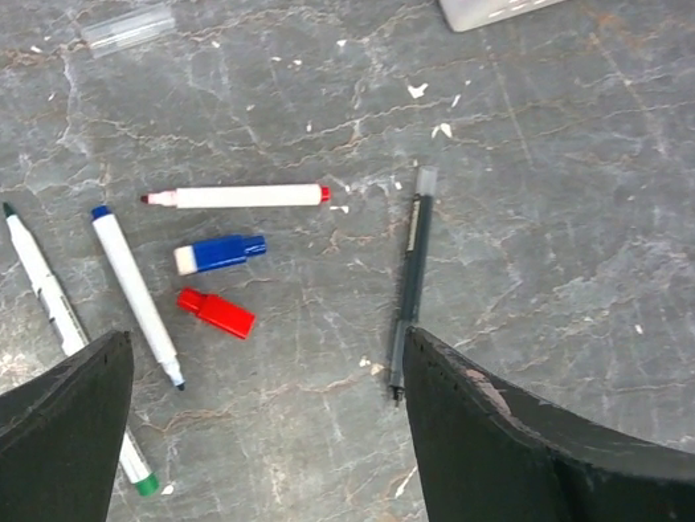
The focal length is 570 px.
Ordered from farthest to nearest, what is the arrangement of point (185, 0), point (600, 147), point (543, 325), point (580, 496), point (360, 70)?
point (600, 147)
point (543, 325)
point (360, 70)
point (185, 0)
point (580, 496)

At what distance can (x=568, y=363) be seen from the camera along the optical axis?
323mm

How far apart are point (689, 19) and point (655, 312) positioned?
18.3 centimetres

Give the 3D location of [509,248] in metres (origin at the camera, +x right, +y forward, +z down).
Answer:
(0.084, 0.315, -0.006)

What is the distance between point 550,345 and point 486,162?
0.338 ft

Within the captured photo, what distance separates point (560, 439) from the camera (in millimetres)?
83

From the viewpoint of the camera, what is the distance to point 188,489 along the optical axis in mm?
241

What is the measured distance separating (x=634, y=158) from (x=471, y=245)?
123mm

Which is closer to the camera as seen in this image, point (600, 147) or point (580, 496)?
point (580, 496)

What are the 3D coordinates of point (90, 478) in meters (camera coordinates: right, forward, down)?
(-0.051, 0.106, 0.043)

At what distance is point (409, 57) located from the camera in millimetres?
303

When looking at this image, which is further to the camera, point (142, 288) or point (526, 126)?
point (526, 126)

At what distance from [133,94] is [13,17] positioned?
59mm

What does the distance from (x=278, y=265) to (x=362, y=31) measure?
128mm

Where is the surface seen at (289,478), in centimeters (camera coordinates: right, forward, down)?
(-2.7, 25.8, 10.0)

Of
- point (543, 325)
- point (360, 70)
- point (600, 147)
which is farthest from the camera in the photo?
point (600, 147)

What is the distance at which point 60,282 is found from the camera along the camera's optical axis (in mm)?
229

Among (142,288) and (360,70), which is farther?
(360,70)

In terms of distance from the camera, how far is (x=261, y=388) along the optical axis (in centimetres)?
25.7

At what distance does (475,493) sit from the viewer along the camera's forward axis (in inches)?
3.85

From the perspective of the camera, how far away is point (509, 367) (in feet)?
1.012

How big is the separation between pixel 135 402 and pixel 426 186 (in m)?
0.172

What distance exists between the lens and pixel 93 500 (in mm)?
108
